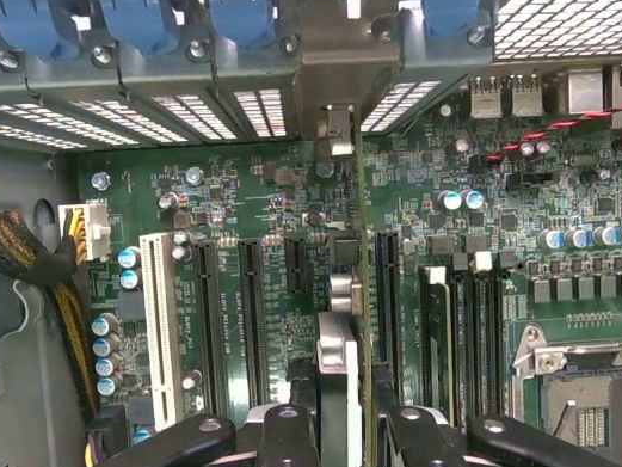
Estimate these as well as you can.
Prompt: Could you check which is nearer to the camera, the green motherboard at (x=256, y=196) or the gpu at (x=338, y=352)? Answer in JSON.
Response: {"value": "gpu"}

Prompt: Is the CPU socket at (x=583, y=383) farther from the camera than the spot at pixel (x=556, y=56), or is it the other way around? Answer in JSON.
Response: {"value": "CPU socket at (x=583, y=383)"}

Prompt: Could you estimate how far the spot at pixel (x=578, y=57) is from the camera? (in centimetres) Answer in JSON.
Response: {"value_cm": 17.6}

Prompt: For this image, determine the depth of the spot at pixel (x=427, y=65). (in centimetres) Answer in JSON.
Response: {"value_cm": 10.5}

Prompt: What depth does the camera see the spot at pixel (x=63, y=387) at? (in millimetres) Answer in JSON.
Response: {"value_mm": 200}

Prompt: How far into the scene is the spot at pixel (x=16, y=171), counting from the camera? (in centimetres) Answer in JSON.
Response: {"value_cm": 17.5}

